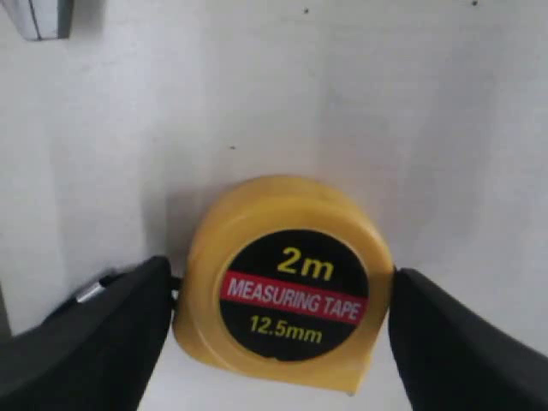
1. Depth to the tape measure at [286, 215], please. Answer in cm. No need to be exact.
11 centimetres
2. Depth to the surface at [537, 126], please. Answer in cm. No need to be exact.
12 centimetres
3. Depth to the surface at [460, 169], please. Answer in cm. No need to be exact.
13 centimetres
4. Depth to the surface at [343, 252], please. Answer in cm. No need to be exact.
11 centimetres
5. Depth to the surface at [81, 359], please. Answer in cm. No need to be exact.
7 centimetres
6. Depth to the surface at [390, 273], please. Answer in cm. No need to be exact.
12 centimetres
